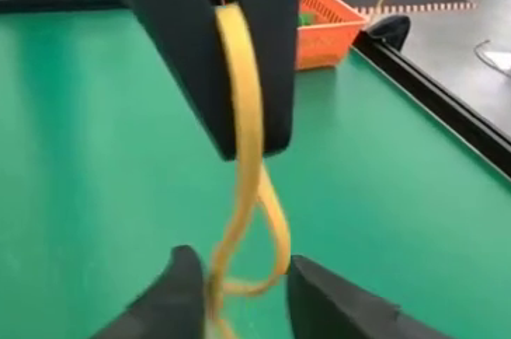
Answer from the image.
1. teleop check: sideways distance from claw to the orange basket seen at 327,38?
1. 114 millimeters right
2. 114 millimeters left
1.
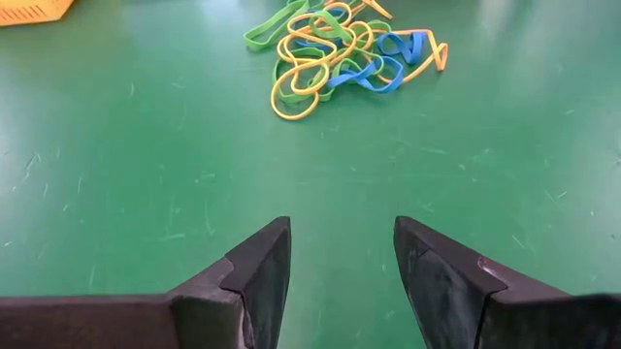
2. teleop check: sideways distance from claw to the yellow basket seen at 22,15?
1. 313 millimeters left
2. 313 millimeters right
1.
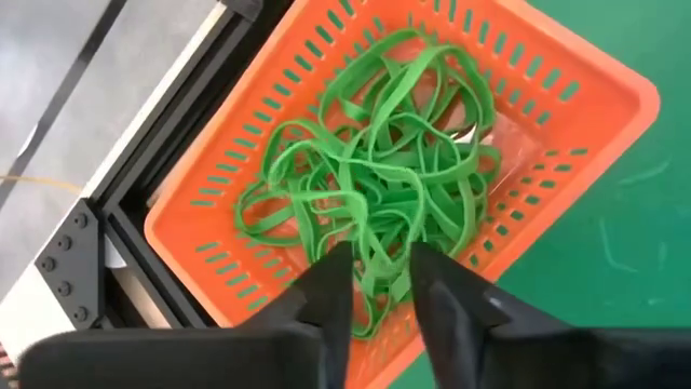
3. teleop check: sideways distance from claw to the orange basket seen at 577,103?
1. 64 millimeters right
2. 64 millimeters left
1.
